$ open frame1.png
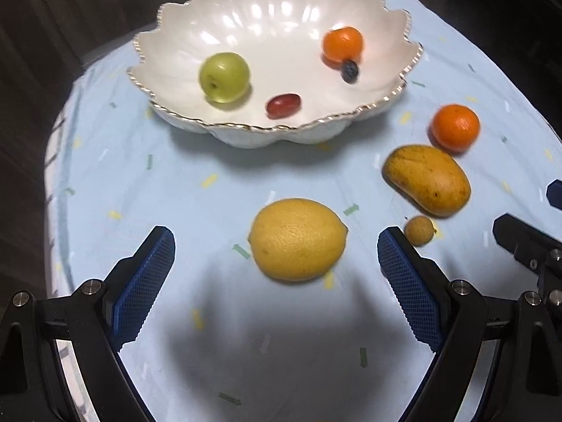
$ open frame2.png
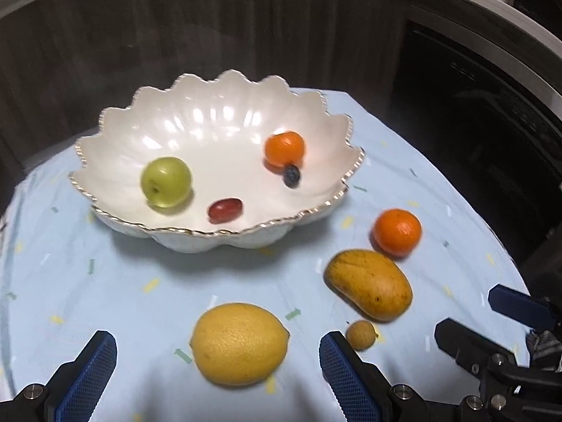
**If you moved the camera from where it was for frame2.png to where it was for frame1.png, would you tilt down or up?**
down

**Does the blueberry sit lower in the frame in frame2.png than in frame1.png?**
yes

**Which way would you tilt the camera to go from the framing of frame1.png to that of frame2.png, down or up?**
up

